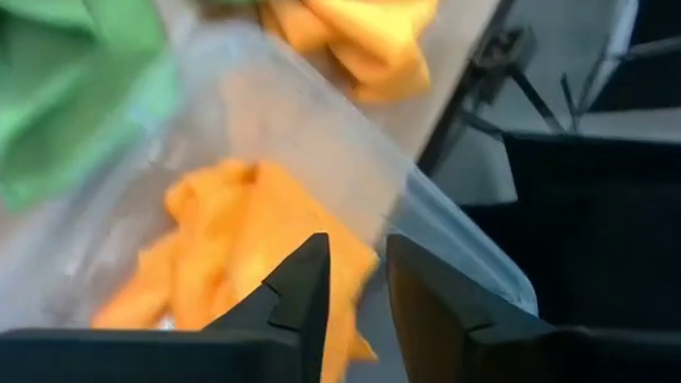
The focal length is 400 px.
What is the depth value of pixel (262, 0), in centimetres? Close to 27.2 cm.
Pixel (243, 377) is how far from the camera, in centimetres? Depth: 3.5 cm.
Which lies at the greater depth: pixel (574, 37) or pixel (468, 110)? That would be pixel (574, 37).
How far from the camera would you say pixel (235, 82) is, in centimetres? Looks like 28.6 cm.
